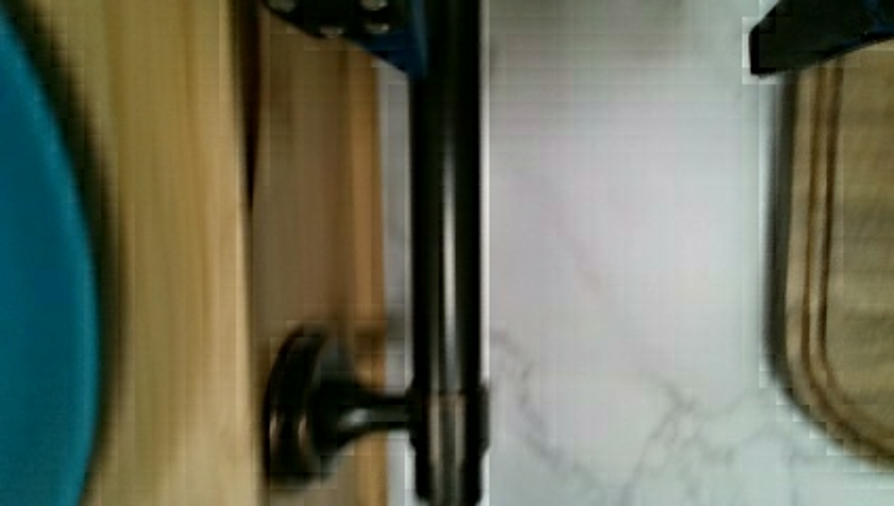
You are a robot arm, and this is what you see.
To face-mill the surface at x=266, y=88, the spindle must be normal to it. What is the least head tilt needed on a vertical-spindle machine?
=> 84°
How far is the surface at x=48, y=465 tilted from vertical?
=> 62°
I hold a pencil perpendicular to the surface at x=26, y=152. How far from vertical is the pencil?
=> 24°
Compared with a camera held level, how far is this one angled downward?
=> 77°
